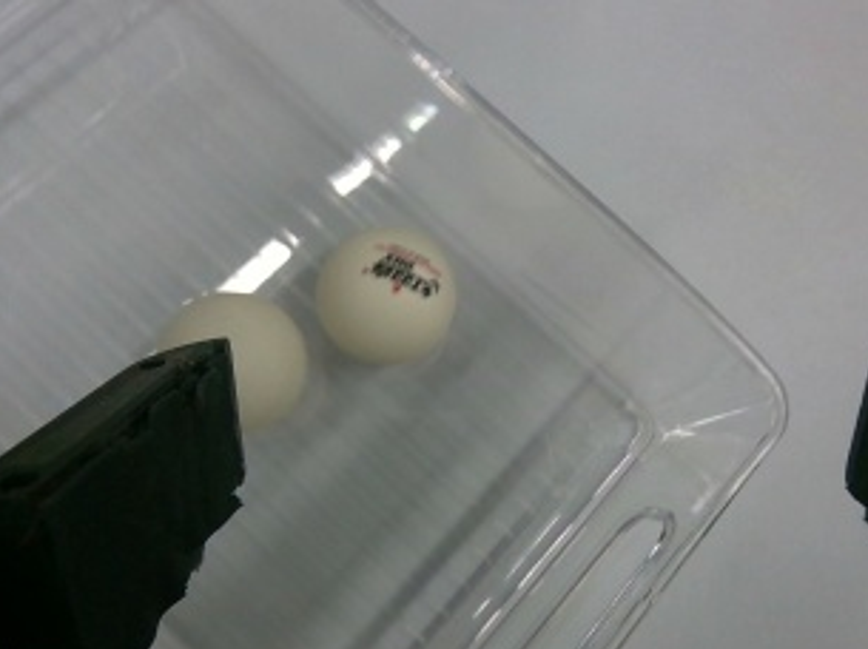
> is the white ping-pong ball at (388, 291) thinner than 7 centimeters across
Yes.
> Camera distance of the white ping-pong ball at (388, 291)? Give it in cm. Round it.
Approximately 16 centimeters.
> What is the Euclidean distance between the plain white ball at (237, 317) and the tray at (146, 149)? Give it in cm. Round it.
Approximately 8 centimeters.
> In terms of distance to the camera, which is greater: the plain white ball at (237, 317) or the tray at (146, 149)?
The tray.
